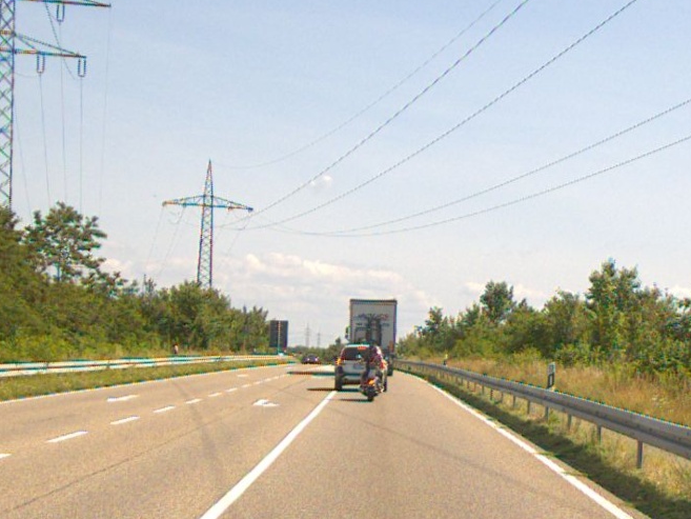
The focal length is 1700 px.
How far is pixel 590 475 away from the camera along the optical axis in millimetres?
20422

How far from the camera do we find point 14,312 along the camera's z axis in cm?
7616

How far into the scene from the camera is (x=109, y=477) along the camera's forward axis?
19191 millimetres

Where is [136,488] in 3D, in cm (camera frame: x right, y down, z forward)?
(-217, 227, 1773)

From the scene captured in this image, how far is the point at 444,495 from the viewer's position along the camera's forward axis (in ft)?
57.6

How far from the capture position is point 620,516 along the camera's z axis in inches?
613

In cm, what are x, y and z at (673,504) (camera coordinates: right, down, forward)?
(317, 225, 1614)

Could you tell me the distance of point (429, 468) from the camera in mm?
21198

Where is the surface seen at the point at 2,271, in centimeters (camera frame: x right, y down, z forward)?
(-1520, 54, 7660)

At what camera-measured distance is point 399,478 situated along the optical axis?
65.2 ft

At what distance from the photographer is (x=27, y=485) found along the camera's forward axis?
1797 cm

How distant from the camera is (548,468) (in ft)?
70.8

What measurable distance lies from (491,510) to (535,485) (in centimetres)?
316
